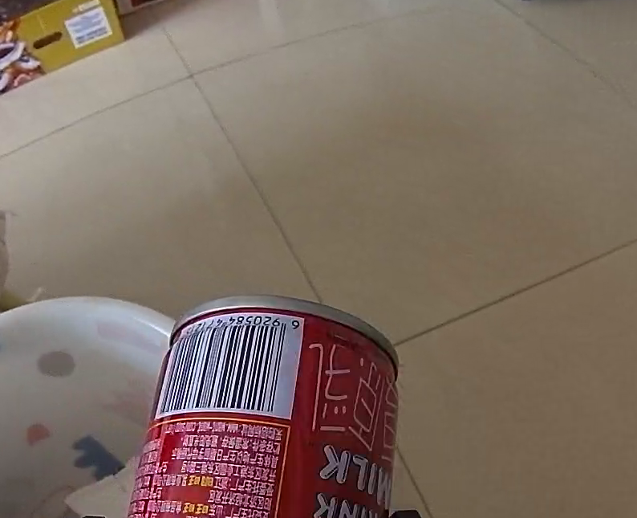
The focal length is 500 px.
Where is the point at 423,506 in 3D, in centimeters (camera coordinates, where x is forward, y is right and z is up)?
(43.7, 9.5, -20.5)

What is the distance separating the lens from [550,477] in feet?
1.465

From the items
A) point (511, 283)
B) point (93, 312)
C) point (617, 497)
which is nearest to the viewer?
point (93, 312)

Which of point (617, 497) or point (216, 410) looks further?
point (617, 497)

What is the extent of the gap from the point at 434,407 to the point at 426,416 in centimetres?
1.2

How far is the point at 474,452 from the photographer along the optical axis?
46.5cm

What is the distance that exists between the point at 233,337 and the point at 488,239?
0.549 m

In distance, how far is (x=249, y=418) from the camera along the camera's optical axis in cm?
9.3

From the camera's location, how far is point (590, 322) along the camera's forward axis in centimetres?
54.8

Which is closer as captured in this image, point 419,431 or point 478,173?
point 419,431

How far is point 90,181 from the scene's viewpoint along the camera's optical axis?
703mm

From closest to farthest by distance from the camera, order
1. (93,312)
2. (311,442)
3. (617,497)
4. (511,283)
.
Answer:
(311,442) → (93,312) → (617,497) → (511,283)

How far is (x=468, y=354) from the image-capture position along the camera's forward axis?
527 mm

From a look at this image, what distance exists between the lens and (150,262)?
605mm

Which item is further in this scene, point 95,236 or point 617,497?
point 95,236

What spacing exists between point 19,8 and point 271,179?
0.675m

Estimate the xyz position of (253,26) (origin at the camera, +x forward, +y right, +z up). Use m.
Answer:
(0.938, -0.104, 0.419)

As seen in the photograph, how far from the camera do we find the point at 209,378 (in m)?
0.098

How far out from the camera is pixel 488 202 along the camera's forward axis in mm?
644

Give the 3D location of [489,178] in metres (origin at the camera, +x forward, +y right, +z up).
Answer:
(0.670, 0.212, 0.104)

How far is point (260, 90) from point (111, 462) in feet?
2.014

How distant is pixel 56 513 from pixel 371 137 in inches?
22.67

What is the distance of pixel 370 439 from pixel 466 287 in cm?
49.1
